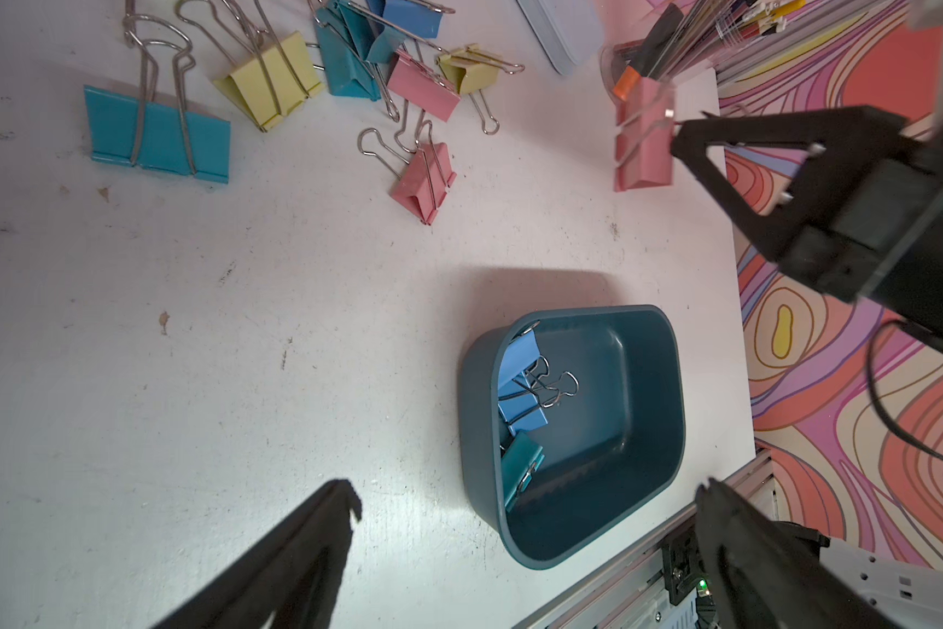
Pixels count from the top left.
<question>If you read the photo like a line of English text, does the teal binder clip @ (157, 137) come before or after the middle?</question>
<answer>Before</answer>
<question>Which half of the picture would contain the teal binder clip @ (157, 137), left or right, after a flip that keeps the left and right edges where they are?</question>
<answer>Left</answer>
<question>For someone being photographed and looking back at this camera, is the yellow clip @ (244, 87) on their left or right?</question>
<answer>Right</answer>
